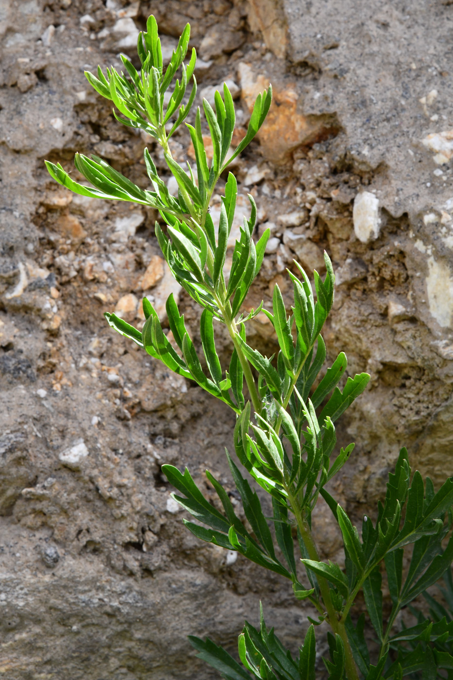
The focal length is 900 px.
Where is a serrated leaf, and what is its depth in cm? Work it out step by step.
Position in the image: (282, 325)
Edge pixels: (276, 283), (290, 361)
Size in the image = sqrt((290 - 276)^2 + (361 - 283)^2) = 79 px
Physical size: about 3.2 cm
Depth = focal length * physical size / size in the image = 900 * 3.2 / 79 = 36.5 cm
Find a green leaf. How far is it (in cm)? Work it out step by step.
Position in the image: (252, 510)
Edge pixels: (226, 453), (274, 557)
Size in the image = sqrt((274 - 226)^2 + (557 - 453)^2) = 115 px
Physical size: about 5.1 cm
Depth = focal length * physical size / size in the image = 900 * 5.1 / 115 = 39.9 cm
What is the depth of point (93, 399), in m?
0.46
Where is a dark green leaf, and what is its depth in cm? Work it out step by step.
Position in the image: (283, 533)
Edge pixels: (276, 498), (294, 576)
Size in the image = sqrt((294 - 276)^2 + (576 - 498)^2) = 80 px
Physical size: about 3.6 cm
Depth = focal length * physical size / size in the image = 900 * 3.6 / 80 = 40.5 cm
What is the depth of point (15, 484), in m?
0.43
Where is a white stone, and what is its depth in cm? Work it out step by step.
Position in the image: (366, 216)
Edge pixels: (365, 191), (366, 242)
Size in the image = sqrt((366 - 365)^2 + (242 - 191)^2) = 51 px
Physical size: about 2.5 cm
Depth = focal length * physical size / size in the image = 900 * 2.5 / 51 = 44.1 cm
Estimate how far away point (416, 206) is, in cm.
43.6
